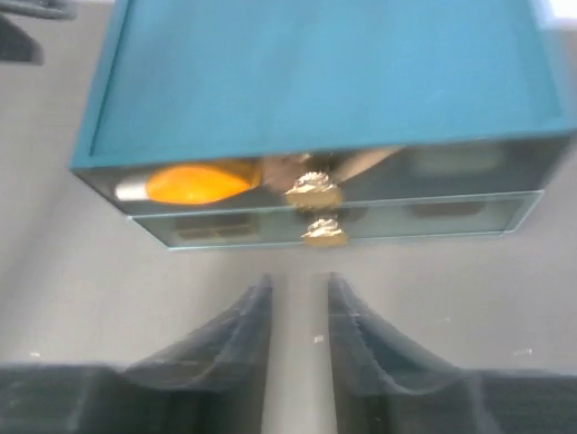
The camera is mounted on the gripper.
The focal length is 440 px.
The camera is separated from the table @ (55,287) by 0.458 meters.
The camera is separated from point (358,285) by 0.396 meters.
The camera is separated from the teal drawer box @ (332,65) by 0.308 meters.
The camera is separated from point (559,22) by 0.488 meters.
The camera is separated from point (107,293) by 0.444 meters.
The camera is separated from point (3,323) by 0.451 meters.
